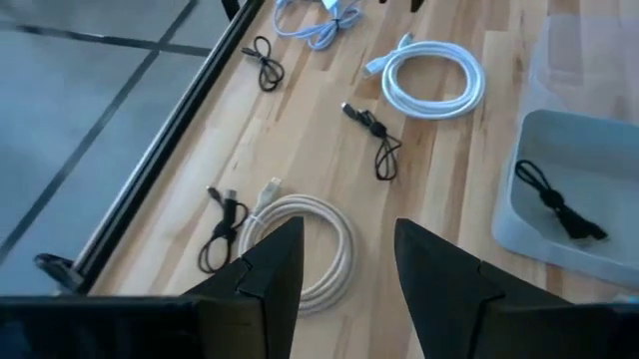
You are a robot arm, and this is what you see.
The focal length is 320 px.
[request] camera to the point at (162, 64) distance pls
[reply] 203.6 cm
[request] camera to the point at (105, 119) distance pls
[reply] 187.4 cm
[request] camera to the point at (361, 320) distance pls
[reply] 33.8 cm
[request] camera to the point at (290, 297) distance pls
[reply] 8.2 cm
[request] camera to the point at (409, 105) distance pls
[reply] 44.4 cm
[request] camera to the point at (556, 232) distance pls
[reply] 34.7 cm
